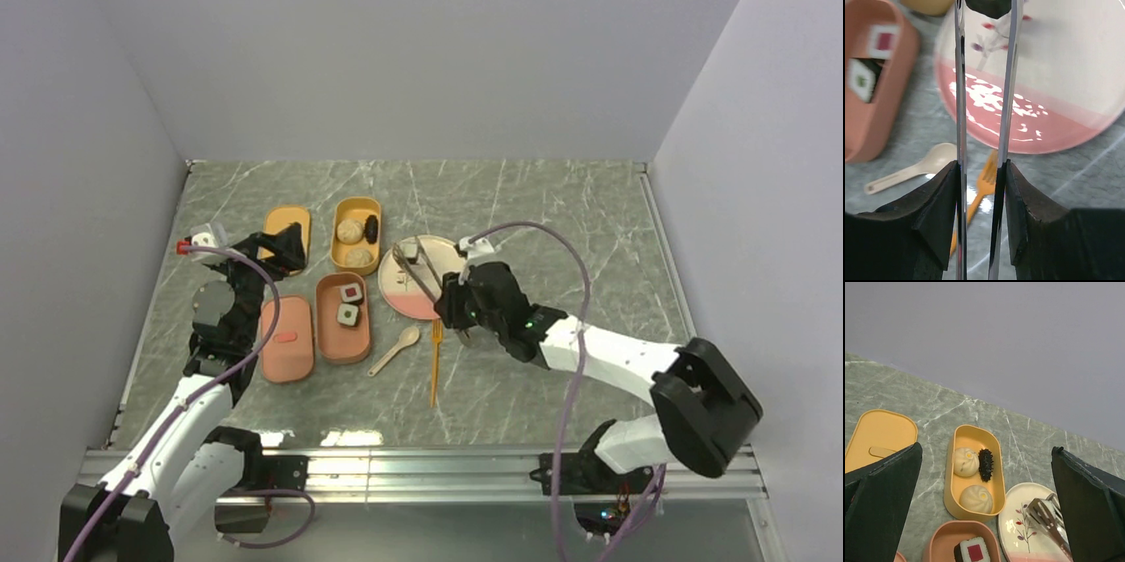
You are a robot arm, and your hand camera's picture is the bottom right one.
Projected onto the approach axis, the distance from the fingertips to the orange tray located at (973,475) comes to 124 millimetres.
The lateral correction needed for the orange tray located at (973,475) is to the left.
